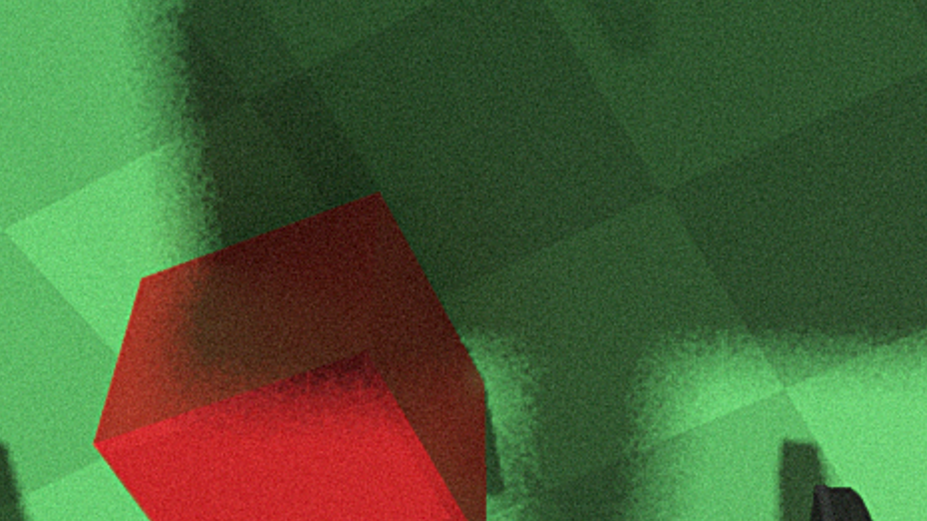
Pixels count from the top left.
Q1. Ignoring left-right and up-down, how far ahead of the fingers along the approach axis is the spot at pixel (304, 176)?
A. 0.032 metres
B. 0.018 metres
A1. B

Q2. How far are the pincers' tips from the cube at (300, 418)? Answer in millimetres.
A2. 13 millimetres

